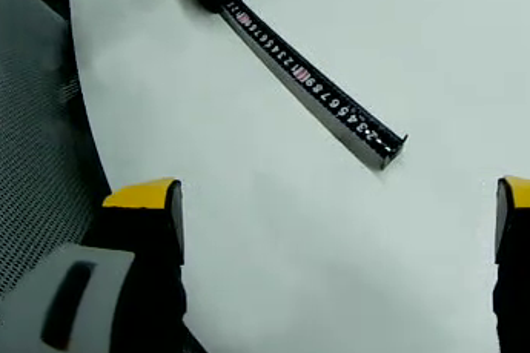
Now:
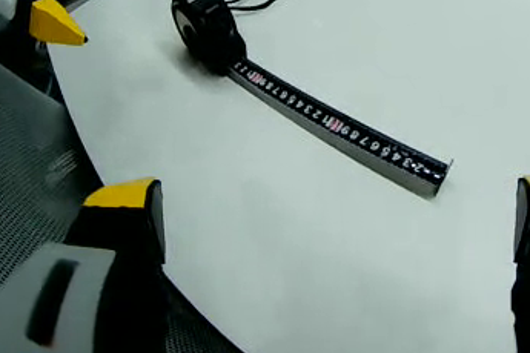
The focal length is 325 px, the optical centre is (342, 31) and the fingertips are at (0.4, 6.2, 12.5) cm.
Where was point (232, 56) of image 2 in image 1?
out of view
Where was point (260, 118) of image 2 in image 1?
[238, 58]
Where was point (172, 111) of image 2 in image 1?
[163, 39]
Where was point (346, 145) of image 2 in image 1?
[307, 97]
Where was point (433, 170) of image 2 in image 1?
[385, 142]
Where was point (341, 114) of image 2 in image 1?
[311, 66]
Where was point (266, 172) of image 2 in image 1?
[226, 109]
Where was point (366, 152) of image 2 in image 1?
[324, 108]
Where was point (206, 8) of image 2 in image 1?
out of view
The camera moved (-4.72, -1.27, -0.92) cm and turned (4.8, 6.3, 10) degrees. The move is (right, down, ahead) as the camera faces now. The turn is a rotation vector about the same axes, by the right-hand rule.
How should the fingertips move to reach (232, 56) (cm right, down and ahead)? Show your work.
Match in image 1: out of view, so can't triangulate
Depth ~ 32.9 cm
Right of the camera ~ -11.7 cm
Down from the camera ~ 2.6 cm
From the fingertips = (right, down, depth) - fingertips = (-11.7, 2.6, 32.9) - (0.4, 6.2, 12.5) = (-12.1, -3.6, 20.4) cm
Between the fingers? no
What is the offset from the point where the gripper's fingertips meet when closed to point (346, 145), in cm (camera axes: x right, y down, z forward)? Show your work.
Match in image 1: (307, 97)
Lens distortion: small
Corrected for the turn = (307, 97) rotated by (-4.8, -6.3, -10) degrees = (284, 136)
Disparity in x = 284 - 346 = -62 px
Pixels from centre = 284 - 342 = -58 px
Depth = (focal length * move right - pixels from centre * move ahead) / disparity = (325 * (-4.72) - (-58) * (-0.92)) / (-62) = (-1534 - 53.36) / (-62) = -1587.36 / (-62) = 25.6 cm
Right of the camera ~ 0.3 cm
Down from the camera ~ 9.3 cm
From the fingertips = (right, down, depth) - fingertips = (0.3, 9.3, 25.6) - (0.4, 6.2, 12.5) = (-0.1, 3.1, 13.1) cm
Between the fingers? no
